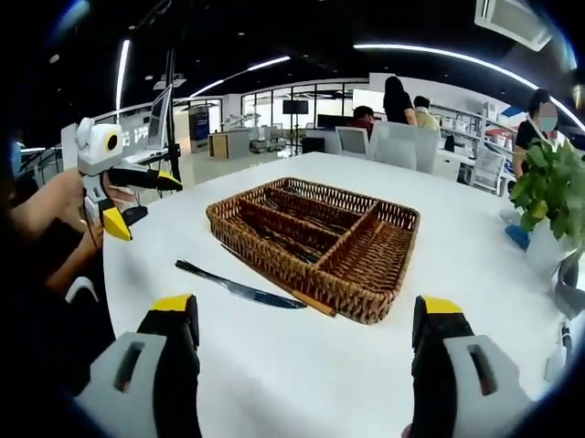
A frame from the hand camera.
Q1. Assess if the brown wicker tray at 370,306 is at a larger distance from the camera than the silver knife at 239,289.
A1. No

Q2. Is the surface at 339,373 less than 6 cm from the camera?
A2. No

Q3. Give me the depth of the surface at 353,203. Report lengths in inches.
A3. 16.7 in

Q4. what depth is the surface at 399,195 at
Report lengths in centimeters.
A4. 55.8 cm

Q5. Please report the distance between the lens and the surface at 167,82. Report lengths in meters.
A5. 0.520 m

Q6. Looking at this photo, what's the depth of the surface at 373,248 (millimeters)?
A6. 311 mm

